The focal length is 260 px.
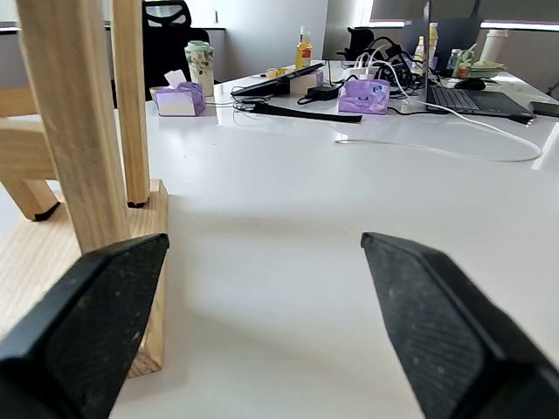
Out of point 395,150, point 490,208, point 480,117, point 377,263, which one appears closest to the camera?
point 377,263

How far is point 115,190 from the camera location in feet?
0.383

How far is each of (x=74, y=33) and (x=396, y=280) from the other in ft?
0.409

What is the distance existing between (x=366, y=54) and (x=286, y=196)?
0.708m

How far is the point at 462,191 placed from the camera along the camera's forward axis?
0.344m

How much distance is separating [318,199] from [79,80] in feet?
0.896

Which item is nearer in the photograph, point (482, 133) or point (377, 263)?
point (377, 263)

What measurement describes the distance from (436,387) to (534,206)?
0.380 meters

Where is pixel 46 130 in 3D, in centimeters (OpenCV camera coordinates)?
(-8.1, -3.4, 9.6)

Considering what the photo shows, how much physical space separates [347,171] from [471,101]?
60.6 centimetres

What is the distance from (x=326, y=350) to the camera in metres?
0.175

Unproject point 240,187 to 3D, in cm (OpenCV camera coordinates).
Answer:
(-4.2, -5.1, 36.0)

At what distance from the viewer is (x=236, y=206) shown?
32.0cm

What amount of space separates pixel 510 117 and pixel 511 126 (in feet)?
0.253

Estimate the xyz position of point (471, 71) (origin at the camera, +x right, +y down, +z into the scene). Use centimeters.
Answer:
(84.3, -64.9, 111.4)

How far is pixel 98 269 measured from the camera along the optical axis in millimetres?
64

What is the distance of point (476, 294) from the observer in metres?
0.057

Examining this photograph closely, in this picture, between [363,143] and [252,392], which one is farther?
[363,143]

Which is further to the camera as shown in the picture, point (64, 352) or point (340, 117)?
point (340, 117)

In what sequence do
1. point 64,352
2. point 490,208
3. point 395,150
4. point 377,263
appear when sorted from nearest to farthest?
point 64,352 < point 377,263 < point 490,208 < point 395,150

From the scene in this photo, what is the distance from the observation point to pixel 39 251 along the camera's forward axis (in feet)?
0.706

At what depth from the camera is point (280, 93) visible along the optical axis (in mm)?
889

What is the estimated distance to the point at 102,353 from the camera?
0.207 feet
